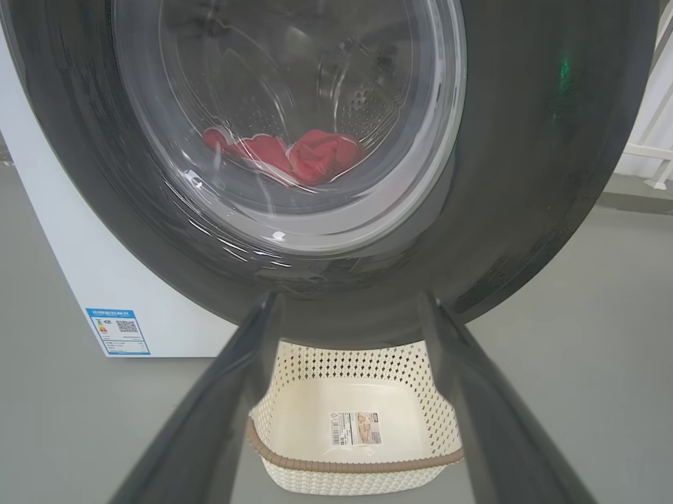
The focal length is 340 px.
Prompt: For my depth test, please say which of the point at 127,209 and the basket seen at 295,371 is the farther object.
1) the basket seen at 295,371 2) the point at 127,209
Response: 1) the basket seen at 295,371

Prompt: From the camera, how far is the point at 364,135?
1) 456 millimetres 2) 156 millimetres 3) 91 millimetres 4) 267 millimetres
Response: 1) 456 millimetres

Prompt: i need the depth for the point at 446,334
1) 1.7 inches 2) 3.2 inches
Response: 2) 3.2 inches

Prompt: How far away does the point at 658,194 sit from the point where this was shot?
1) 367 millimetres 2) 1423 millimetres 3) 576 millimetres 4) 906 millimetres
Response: 2) 1423 millimetres

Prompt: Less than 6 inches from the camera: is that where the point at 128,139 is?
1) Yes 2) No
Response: 2) No

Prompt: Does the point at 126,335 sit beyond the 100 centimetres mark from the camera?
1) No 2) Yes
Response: 1) No

